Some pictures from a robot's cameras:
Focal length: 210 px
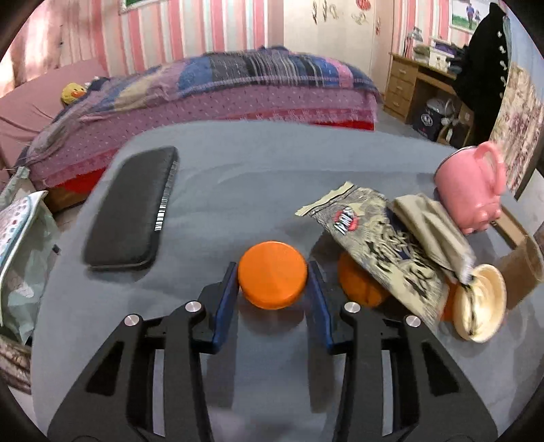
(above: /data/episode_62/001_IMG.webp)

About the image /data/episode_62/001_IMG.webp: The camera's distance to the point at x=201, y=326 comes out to 68 millimeters.
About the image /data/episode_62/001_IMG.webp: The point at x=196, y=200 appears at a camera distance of 184 millimeters.
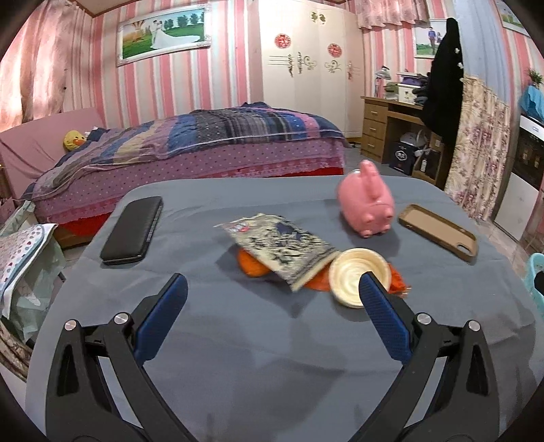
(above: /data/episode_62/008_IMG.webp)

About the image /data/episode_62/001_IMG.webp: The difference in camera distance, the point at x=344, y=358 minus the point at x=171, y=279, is -35 millimeters.
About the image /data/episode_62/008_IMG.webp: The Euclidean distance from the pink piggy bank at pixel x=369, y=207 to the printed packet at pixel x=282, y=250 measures 121 millimeters.
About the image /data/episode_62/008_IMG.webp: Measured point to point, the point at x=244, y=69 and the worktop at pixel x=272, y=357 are 3170 millimeters apart.
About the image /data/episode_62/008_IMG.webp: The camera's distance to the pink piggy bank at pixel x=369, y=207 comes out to 241 millimeters.
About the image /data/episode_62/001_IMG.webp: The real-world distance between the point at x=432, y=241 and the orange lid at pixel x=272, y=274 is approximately 113 millimeters.
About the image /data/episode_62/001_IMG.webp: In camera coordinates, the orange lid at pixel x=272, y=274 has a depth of 109 millimeters.
